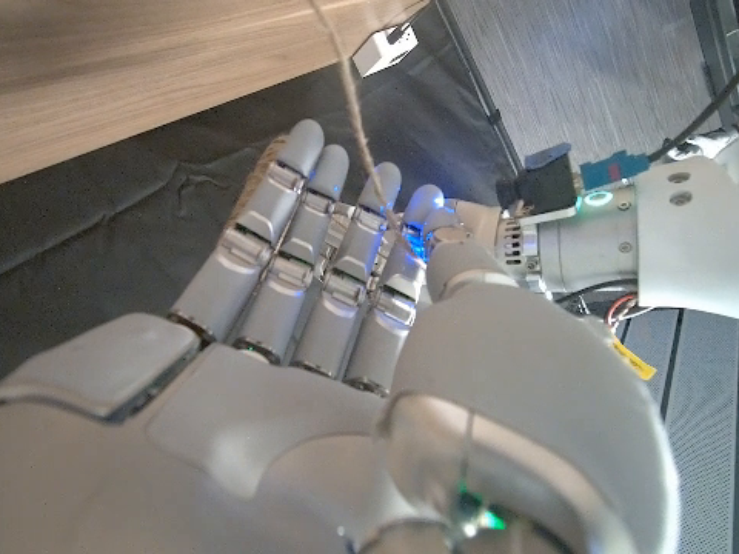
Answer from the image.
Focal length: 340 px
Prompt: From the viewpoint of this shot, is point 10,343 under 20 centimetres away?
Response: Nope

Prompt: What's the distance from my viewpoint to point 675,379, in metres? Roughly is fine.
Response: 1.61 metres

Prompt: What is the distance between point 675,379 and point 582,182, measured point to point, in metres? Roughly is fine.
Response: 1.88 metres

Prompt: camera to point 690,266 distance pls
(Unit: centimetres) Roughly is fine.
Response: 18 centimetres

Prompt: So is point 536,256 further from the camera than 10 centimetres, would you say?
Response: Yep

